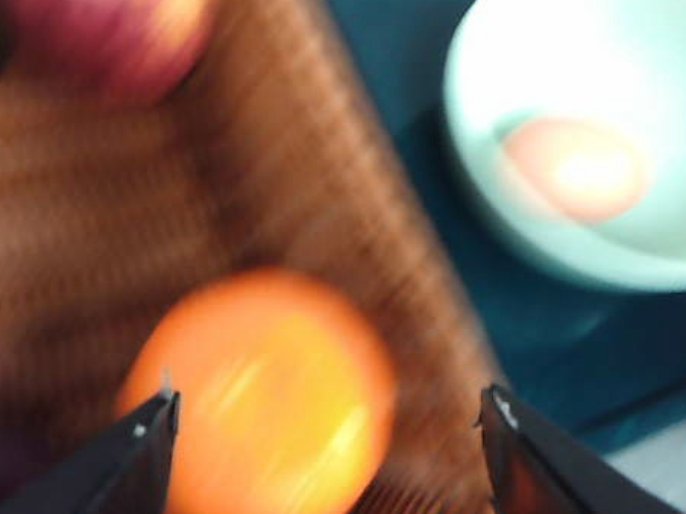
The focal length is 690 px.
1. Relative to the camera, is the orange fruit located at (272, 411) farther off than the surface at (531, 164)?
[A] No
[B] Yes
A
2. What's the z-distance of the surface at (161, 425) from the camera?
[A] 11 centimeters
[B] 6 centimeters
A
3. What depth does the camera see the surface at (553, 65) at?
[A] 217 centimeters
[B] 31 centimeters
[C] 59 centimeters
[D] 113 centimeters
B
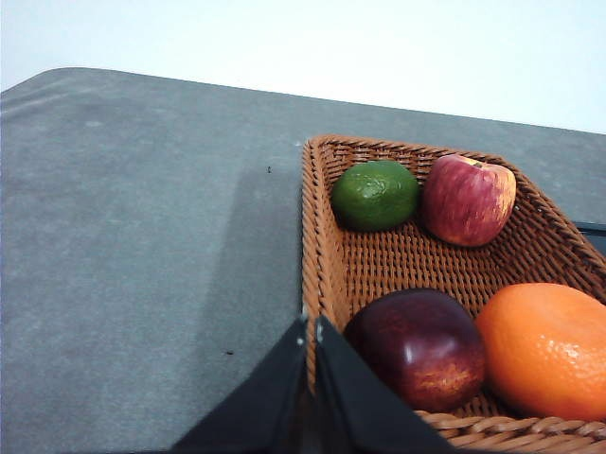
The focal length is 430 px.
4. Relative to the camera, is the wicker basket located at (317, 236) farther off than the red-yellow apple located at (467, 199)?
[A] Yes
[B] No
B
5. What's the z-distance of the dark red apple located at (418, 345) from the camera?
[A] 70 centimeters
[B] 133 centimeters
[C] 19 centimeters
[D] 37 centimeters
C
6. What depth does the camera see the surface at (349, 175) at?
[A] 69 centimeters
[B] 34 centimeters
B
